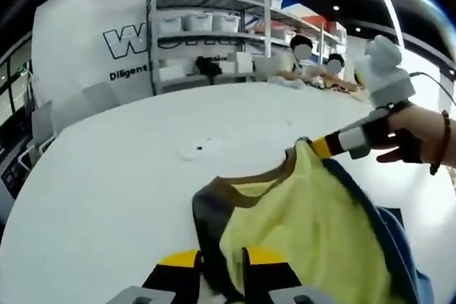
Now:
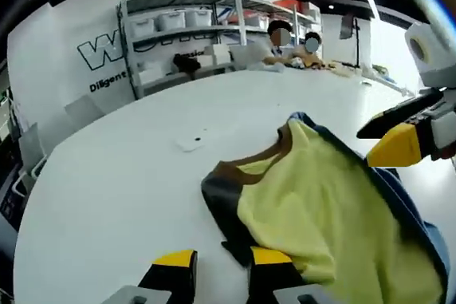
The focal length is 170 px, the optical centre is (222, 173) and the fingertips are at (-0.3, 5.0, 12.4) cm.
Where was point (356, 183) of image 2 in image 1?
[354, 222]
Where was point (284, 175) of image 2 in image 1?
[276, 202]
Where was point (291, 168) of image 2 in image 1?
[285, 197]
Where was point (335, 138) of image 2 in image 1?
[342, 171]
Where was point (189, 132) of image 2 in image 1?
[193, 139]
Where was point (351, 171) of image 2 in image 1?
[351, 209]
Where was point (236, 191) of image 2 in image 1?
[224, 214]
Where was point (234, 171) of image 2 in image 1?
[229, 190]
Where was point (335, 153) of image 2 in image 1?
[337, 186]
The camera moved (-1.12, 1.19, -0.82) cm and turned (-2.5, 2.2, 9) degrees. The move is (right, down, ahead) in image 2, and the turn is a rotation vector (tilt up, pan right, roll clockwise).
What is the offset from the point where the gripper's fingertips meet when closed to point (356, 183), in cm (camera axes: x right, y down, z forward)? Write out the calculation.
Match in image 1: (354, 222)
Lens distortion: too large to triangulate
Estimated depth ≈ 13.9 cm
Right of the camera ≈ 14.3 cm
Down from the camera ≈ 1.1 cm
From the fingertips = (right, down, depth) - fingertips = (14.3, 1.1, 13.9) - (-0.3, 5.0, 12.4) = (14.6, -3.9, 1.5) cm
Between the fingers? no
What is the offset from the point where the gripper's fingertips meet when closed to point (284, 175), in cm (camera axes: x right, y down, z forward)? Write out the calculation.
Match in image 1: (276, 202)
Lens distortion: too large to triangulate
Estimated depth ≈ 15.2 cm
Right of the camera ≈ 5.8 cm
Down from the camera ≈ 0.2 cm
From the fingertips = (right, down, depth) - fingertips = (5.8, 0.2, 15.2) - (-0.3, 5.0, 12.4) = (6.1, -4.8, 2.8) cm
Between the fingers? no
